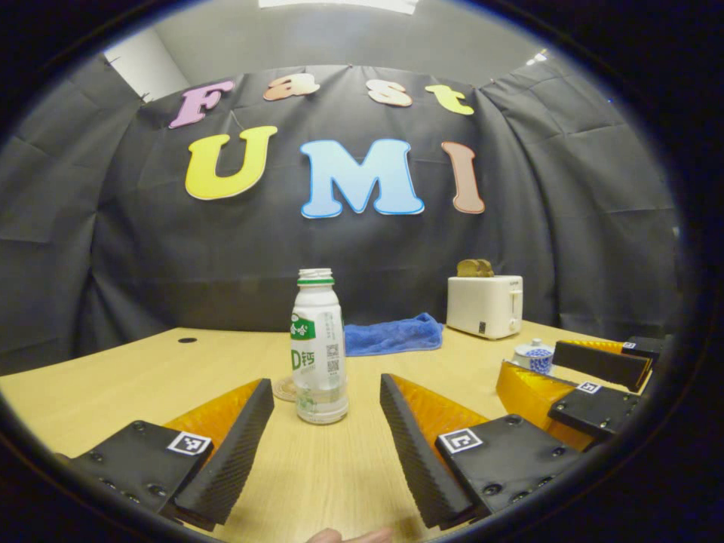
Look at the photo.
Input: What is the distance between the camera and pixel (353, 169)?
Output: 62.1cm
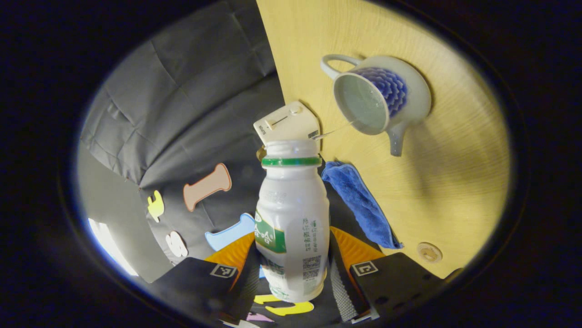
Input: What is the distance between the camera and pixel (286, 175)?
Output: 9.0cm
